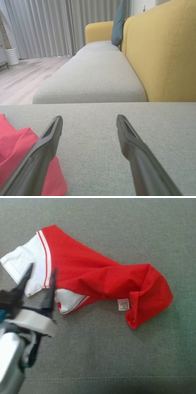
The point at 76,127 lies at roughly 12 in from the camera.
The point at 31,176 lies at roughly 2 in from the camera.
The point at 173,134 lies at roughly 11 in from the camera.
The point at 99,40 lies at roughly 107 in from the camera.
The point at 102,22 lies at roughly 105 in from the camera.
